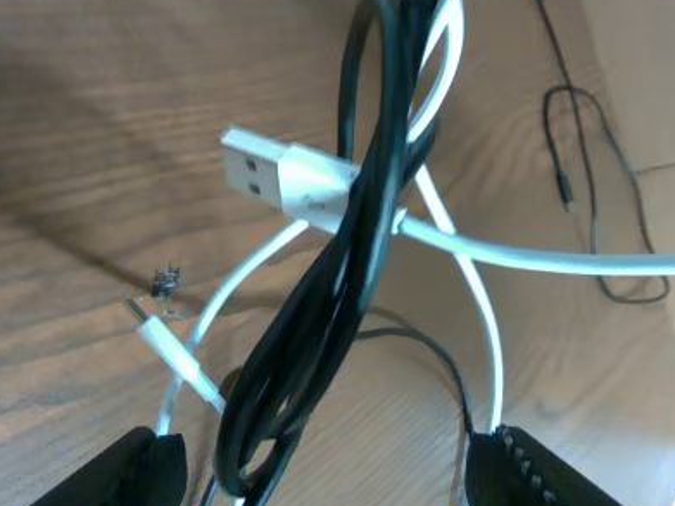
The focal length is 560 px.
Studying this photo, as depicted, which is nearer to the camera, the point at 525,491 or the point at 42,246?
the point at 525,491

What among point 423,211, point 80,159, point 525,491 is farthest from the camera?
point 423,211

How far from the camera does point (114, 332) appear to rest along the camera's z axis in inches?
9.55

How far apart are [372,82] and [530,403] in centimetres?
29.9

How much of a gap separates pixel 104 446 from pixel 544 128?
52.2 centimetres

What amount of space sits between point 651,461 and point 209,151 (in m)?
0.639

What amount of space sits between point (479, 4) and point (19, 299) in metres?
0.478

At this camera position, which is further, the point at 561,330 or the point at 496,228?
the point at 561,330

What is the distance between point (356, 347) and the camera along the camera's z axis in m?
0.345

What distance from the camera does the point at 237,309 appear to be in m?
0.289

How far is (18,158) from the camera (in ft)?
0.742

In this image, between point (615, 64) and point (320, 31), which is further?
point (615, 64)

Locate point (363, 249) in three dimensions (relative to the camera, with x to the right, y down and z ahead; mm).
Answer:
(6, -1, 128)

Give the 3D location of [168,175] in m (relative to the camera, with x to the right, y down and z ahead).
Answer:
(-0.083, -0.038, 0.273)

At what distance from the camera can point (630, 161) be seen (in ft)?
2.477

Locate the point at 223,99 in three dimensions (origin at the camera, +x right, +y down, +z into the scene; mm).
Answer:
(-62, -83, 304)

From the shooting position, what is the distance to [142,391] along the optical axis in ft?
0.808

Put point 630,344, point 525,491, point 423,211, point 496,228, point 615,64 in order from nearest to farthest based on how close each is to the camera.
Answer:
point 525,491
point 423,211
point 496,228
point 630,344
point 615,64

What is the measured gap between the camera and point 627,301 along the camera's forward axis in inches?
26.83

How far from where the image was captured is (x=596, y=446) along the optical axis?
1.831ft

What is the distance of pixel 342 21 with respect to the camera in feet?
1.267

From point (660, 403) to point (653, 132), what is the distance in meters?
0.347

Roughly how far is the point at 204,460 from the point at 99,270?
101mm
